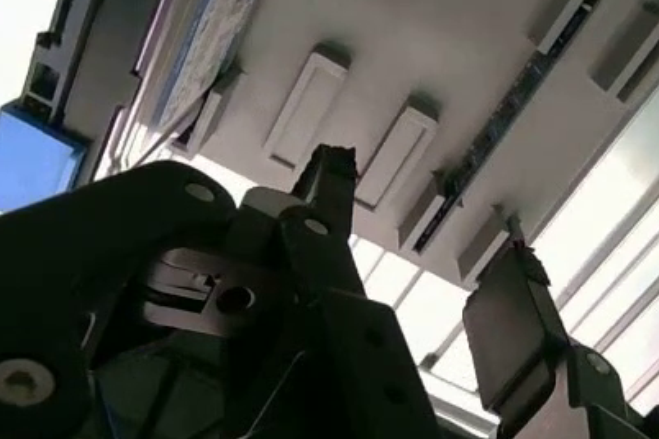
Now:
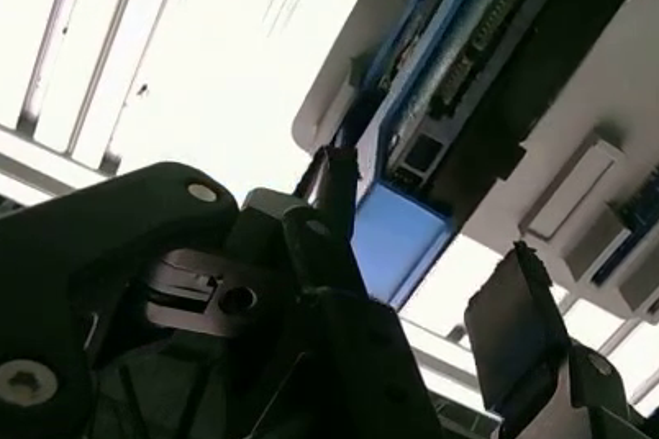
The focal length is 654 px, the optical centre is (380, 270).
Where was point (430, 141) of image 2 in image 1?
[49, 70]
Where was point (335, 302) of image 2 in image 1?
on the gripper
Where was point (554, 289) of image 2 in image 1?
[398, 261]
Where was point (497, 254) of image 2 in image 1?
hidden
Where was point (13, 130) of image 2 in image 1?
out of view
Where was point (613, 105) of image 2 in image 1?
[425, 75]
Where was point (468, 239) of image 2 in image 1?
hidden
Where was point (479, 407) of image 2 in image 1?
hidden
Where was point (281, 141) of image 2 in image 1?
hidden
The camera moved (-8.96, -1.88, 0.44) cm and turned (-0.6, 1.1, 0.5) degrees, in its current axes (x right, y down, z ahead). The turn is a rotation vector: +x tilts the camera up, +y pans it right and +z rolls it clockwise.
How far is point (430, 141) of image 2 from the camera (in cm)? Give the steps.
Match in image 1: (49, 70)
Lens distortion: small
Without the rotation = (49, 70) rotated by (0.6, -1.1, -0.5) degrees = (30, 63)
Parallax in x = 30 - 430 = -400 px
Pixels from centre = 30 - 380 = -350 px
Depth = (focal length · move right - pixels from centre · move ahead) / parallax = (654 · (-8.96) - (-350) · 0.44) / (-400) = (-5859.84 - (-154)) / (-400) = -5705.84 / (-400) = 14.3 cm
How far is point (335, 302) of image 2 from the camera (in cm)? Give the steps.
Match in image 1: it moves with the camera, so can't triangulate
Depth by eye ≈ 9.1 cm
